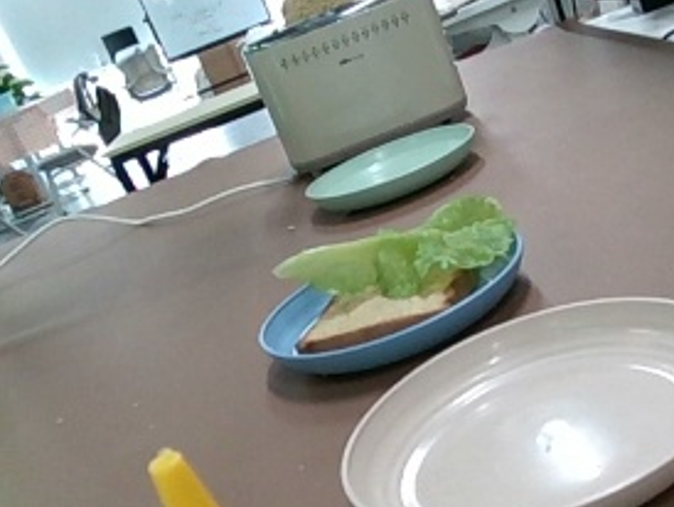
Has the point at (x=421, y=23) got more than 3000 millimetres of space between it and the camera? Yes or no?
No

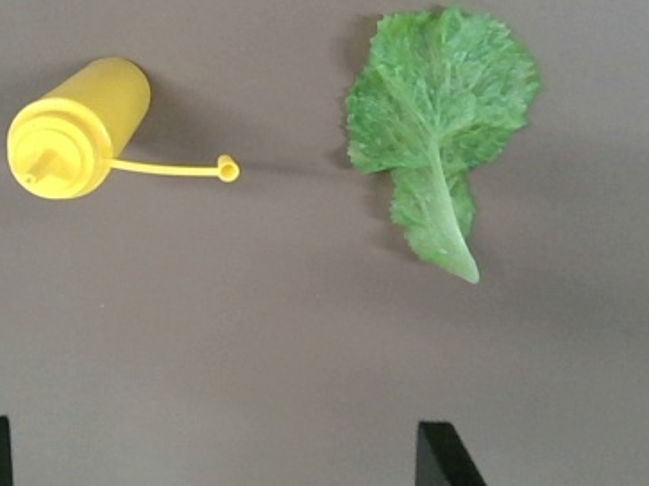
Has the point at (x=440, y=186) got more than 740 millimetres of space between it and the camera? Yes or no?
No

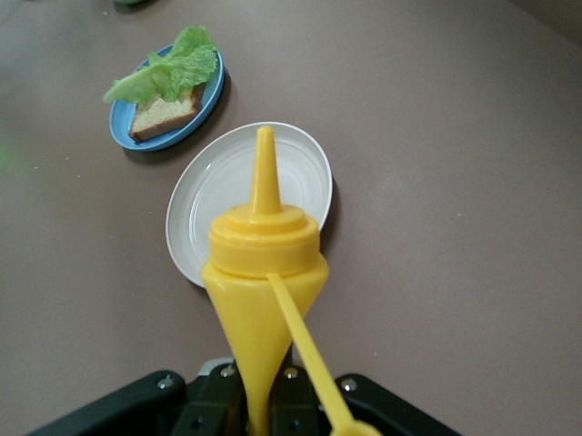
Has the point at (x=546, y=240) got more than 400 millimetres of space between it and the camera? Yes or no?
No

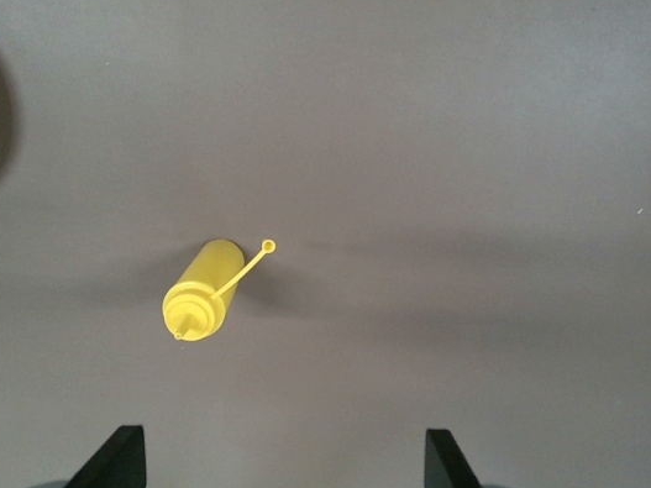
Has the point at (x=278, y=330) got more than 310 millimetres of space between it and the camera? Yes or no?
Yes

